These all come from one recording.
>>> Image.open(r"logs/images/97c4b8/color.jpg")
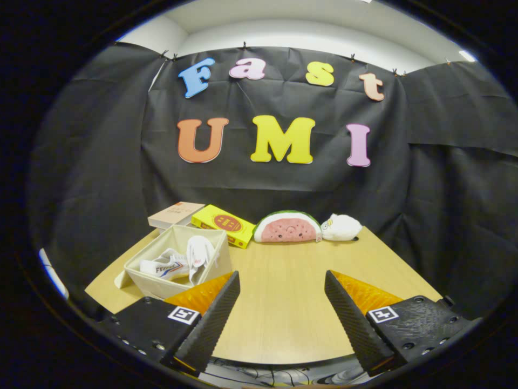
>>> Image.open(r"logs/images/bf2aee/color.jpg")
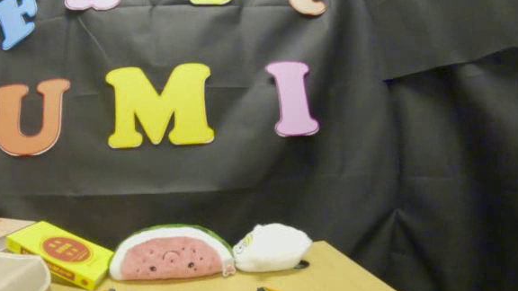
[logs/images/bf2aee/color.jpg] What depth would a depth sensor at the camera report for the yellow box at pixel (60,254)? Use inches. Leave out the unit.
20.3
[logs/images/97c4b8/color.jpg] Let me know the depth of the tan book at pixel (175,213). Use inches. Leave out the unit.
28.6
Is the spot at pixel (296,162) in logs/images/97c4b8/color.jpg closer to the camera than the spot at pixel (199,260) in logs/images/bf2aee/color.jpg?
No
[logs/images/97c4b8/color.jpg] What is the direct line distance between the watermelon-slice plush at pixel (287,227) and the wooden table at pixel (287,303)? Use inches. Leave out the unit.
14.9
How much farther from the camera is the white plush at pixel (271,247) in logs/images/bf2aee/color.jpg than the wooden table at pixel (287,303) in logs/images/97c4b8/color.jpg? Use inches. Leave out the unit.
10.9
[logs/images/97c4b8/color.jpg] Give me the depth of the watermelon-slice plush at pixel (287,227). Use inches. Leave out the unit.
27.7
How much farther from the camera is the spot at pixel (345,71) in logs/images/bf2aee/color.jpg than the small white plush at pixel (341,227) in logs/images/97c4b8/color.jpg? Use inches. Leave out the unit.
14.6
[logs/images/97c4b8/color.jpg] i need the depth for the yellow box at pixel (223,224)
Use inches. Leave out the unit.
28.9
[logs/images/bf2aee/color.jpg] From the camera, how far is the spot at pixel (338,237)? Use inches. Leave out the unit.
40.2
